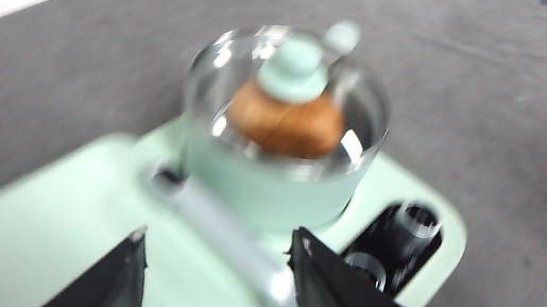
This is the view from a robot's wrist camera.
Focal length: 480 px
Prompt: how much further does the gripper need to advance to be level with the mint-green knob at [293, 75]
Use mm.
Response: around 228 millimetres

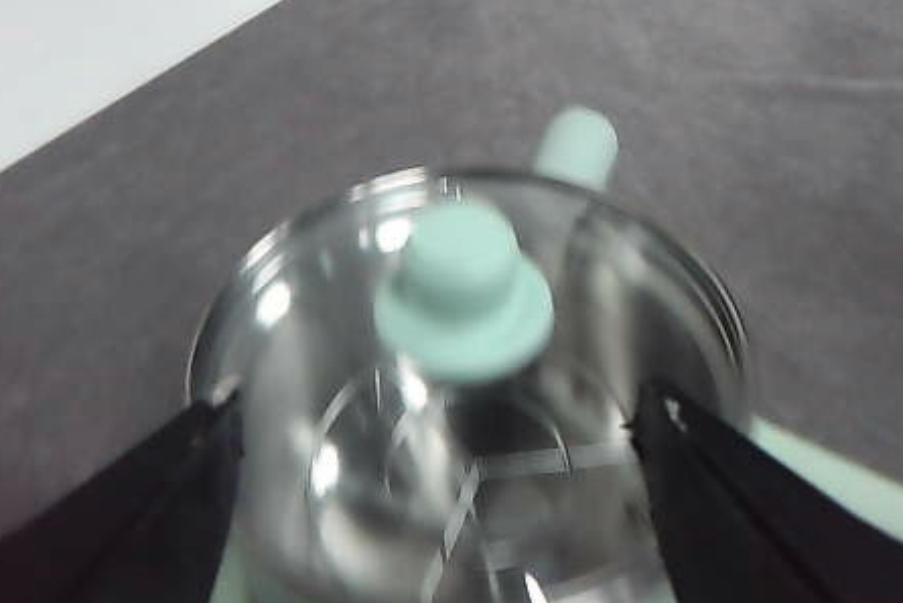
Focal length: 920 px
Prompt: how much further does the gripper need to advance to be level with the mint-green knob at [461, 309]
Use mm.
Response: around 109 millimetres

